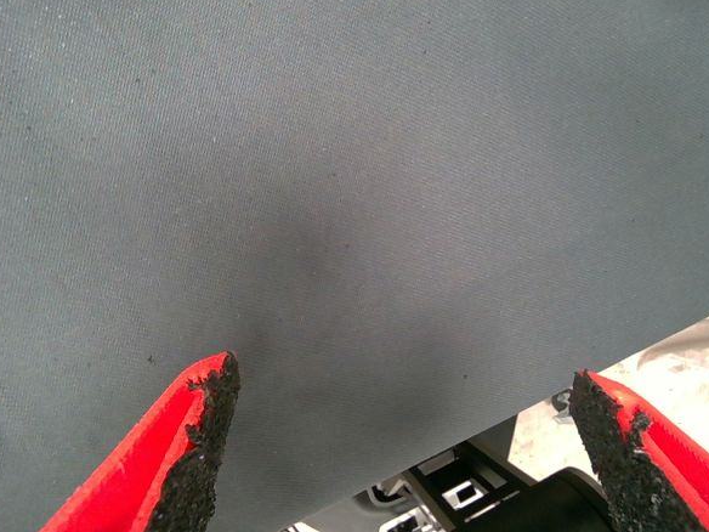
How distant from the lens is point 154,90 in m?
0.13

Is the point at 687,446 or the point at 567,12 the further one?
the point at 567,12

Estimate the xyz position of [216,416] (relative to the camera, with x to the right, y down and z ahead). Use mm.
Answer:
(-25, 27, 86)

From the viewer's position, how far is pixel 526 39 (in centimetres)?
16.1

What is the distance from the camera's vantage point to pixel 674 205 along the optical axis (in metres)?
0.20

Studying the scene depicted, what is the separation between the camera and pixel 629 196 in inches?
7.37

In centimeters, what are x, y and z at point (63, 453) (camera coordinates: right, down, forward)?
(-9.0, 5.8, 14.6)

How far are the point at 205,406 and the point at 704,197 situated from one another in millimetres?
218

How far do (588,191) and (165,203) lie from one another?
15.3cm

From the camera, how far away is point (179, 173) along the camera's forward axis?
0.14 metres

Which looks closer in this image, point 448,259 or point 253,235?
point 253,235

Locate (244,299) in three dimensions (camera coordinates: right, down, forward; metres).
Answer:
(-0.035, 0.011, 0.152)

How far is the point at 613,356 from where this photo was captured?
0.664ft

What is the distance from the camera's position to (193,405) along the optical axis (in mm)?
81

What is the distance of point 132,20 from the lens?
12.7 cm

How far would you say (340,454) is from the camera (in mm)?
174

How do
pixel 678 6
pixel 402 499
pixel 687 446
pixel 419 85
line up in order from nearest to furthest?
pixel 687 446 < pixel 419 85 < pixel 678 6 < pixel 402 499

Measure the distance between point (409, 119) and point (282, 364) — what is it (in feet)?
0.30

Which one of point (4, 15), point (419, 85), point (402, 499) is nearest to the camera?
point (4, 15)

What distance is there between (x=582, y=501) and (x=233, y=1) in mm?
478

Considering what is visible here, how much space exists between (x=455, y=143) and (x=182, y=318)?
0.11m

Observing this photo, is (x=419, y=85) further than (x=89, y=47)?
Yes

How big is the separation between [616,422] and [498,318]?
0.10 metres
